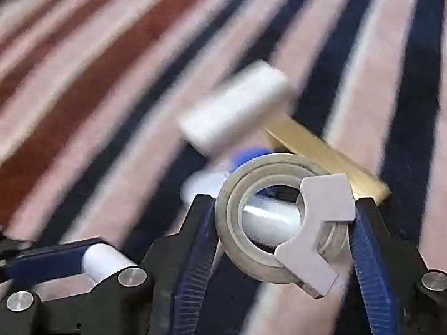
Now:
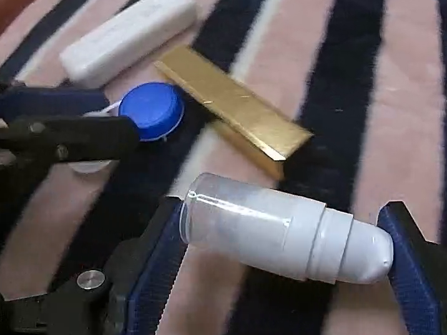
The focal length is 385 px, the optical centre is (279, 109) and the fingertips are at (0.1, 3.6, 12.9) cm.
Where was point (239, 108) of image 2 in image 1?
[335, 167]
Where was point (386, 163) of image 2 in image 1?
[443, 208]
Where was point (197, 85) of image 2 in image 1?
[301, 150]
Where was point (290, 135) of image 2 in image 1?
[377, 189]
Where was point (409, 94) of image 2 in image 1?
out of view
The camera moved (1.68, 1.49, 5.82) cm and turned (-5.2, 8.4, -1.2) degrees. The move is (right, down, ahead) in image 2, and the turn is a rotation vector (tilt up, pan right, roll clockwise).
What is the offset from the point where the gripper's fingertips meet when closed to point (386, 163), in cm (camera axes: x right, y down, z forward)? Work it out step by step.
In image 1: (443, 208)
Lens distortion: too large to triangulate
Depth ≈ 15.2 cm
Right of the camera ≈ 4.4 cm
Down from the camera ≈ 2.2 cm
Offset = (right, down, depth) − fingertips = (4.4, 2.2, 15.2) − (0.1, 3.6, 12.9) = (4.3, -1.4, 2.3) cm
Between the fingers? no
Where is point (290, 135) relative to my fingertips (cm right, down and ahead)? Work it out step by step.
In image 1: (377, 189)
Lens distortion: too large to triangulate
Depth ≈ 14.6 cm
Right of the camera = (x − centre x) × depth / focal length = (290 − 279) × 14.6 / 385 = 0.4 cm
Down from the camera = (y − centre y) × depth / focal length = (135 − 109) × 14.6 / 385 = 1.0 cm
Offset = (right, down, depth) − fingertips = (0.4, 1.0, 14.6) − (0.1, 3.6, 12.9) = (0.3, -2.6, 1.7) cm
Between the fingers? no
